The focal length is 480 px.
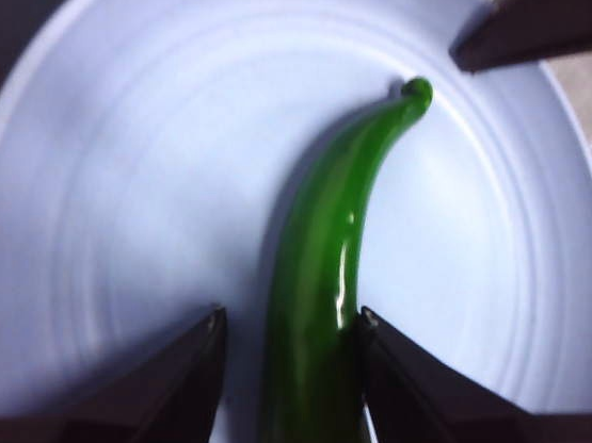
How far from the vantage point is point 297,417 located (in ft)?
0.381

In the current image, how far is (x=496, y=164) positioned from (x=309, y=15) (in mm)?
92

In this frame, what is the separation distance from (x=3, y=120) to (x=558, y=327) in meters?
0.189

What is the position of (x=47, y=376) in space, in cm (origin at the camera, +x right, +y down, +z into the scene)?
(-5.6, 3.5, 10.8)

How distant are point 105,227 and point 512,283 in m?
0.147

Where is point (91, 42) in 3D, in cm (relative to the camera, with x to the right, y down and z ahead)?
(-4.8, -4.2, 11.4)

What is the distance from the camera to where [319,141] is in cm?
15.8

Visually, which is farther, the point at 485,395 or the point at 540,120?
the point at 540,120

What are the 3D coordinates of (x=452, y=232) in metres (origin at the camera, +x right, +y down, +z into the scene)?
(0.058, 0.004, 0.180)

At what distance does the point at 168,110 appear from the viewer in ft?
0.438

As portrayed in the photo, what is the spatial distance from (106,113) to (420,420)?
10.0cm

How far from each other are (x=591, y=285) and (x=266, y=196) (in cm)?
12.9

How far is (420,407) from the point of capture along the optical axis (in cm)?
8.8

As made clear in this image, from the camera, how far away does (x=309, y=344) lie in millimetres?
121

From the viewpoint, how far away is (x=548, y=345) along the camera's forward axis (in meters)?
0.181

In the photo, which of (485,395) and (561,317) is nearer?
(485,395)

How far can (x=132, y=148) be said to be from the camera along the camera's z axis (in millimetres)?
128

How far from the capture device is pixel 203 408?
0.110 m

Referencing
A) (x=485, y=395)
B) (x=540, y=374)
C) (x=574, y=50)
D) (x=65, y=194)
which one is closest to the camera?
(x=485, y=395)

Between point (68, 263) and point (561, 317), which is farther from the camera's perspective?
point (561, 317)

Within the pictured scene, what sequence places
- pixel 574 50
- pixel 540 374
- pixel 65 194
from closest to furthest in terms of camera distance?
1. pixel 65 194
2. pixel 574 50
3. pixel 540 374

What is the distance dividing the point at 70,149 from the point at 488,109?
147 millimetres

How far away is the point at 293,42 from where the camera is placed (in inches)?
6.07
